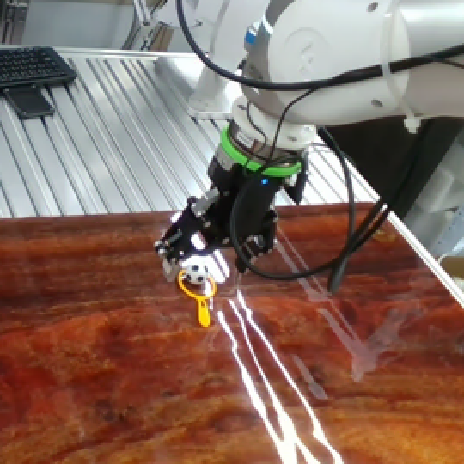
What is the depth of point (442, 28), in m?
0.477
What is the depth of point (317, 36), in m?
0.544
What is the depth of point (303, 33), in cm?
55.3
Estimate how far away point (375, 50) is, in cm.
51.2
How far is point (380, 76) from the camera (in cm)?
51.4
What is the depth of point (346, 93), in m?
0.536
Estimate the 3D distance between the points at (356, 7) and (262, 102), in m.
0.228
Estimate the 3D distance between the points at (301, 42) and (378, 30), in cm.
6.2
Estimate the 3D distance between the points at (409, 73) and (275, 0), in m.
0.240
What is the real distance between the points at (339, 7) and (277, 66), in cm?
6.6
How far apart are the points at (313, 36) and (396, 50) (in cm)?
6.4
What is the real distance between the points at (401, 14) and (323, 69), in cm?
6.6
